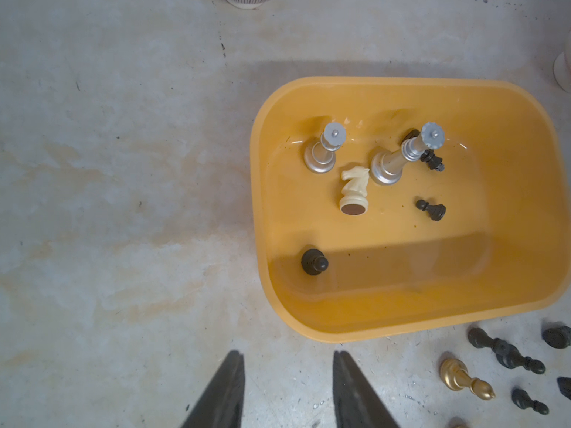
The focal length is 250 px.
Are my finger tips less than 30 cm off from the yellow-orange storage box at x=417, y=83? True or false?
True.
Say the move that gets the fingers lined up with the cream knight. Report lengths in cm. Reply in plain English.
6.4 cm to the right and 1.1 cm up to line up with the cream knight.
What's the depth of the cream knight in this frame (cm)? Reply in plain English.
Estimated at 21.5 cm.
